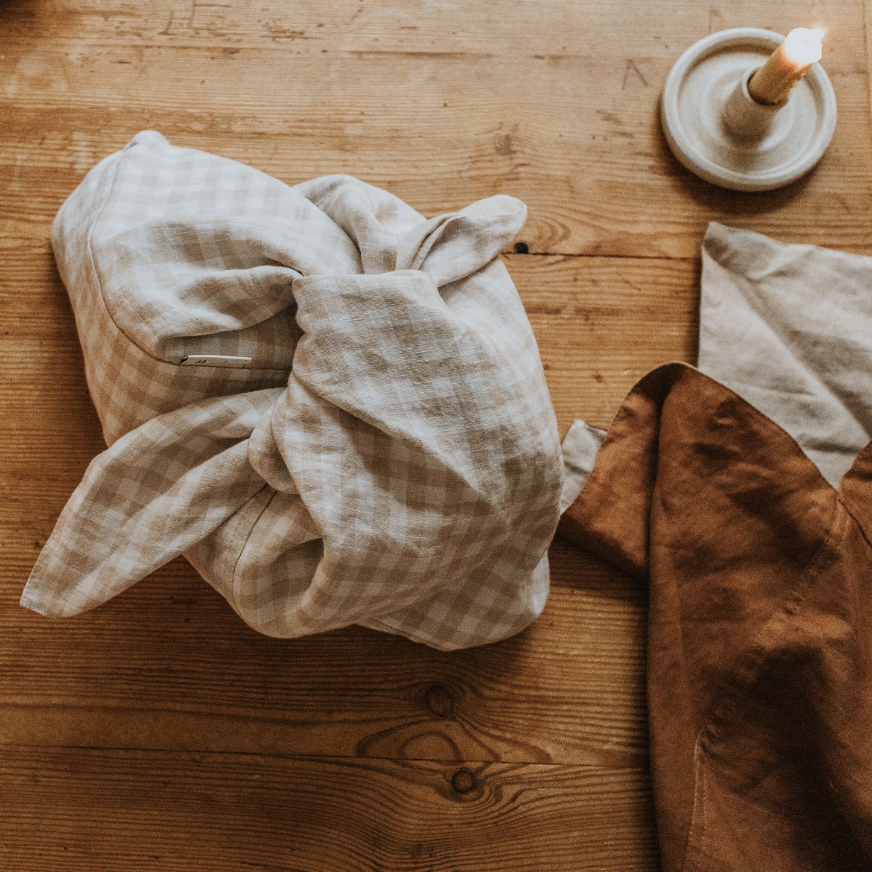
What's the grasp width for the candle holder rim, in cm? 11.3 cm
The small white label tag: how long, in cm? 3.6 cm
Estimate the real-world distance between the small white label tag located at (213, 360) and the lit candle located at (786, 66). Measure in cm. 38.0 cm
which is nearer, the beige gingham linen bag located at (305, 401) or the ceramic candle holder the beige gingham linen bag
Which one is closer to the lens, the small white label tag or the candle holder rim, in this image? the small white label tag
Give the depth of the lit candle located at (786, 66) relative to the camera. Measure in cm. 62.2 cm
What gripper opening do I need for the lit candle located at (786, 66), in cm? 2.2 cm
